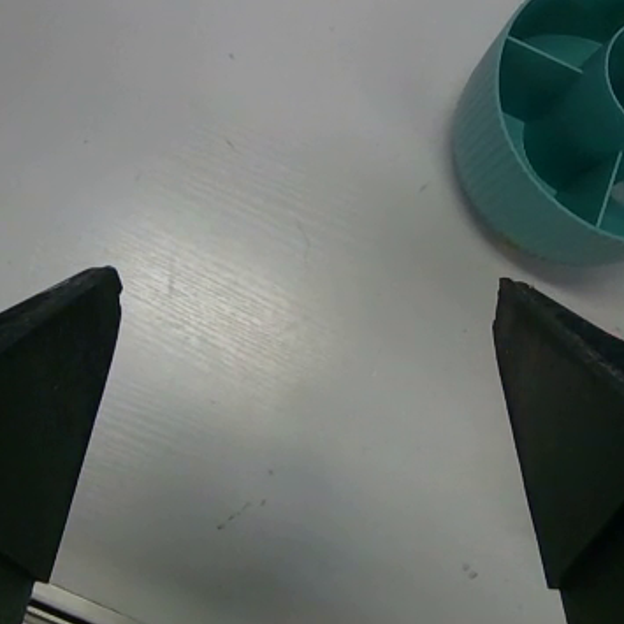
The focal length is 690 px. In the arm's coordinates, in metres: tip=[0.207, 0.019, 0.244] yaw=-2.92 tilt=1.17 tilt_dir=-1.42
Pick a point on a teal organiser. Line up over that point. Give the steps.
Teal organiser: at (542, 208)
Spot straight below the gripper: (253, 363)
Offset right in the picture: about 0.137 m
Offset up in the picture: about 0.073 m
Picture right, in the arm's axes = (cos(yaw), sin(yaw)) = (cos(-2.92), sin(-2.92)) = (-0.976, -0.220)
Picture up, in the arm's axes = (-sin(yaw), cos(yaw)) = (0.220, -0.976)
Move = offset right * picture right + offset up * picture up = 0.137 * (-0.976, -0.220) + 0.073 * (0.220, -0.976) = (-0.118, -0.101) m
Target = tip + move = (0.207, 0.019) + (-0.118, -0.101) = (0.089, -0.082) m
Distance to move = sqrt((-0.118)^2 + (-0.101)^2) = 0.155 m
Lined up to begin with (within 0.02 m)? 0.155 >= 0.02, so no
